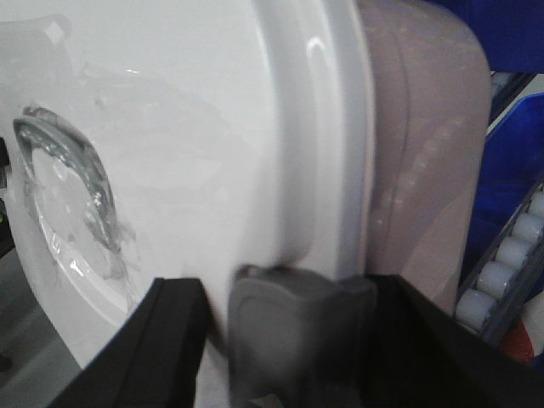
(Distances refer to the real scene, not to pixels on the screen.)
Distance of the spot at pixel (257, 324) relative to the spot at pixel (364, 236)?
approximately 3.0 cm
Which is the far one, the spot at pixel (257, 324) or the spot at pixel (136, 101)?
the spot at pixel (136, 101)
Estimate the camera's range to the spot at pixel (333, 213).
approximately 8.9 cm
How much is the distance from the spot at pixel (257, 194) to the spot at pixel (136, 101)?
approximately 4.7 cm
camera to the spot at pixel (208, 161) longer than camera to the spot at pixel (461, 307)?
no
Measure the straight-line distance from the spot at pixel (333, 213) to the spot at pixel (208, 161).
approximately 3.5 cm
